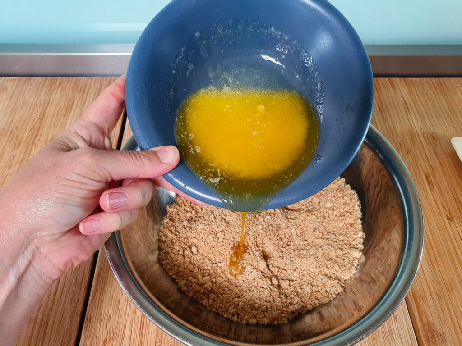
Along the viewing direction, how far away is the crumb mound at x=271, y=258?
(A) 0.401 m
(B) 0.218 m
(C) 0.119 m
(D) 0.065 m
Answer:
A
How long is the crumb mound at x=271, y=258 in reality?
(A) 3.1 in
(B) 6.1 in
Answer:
B
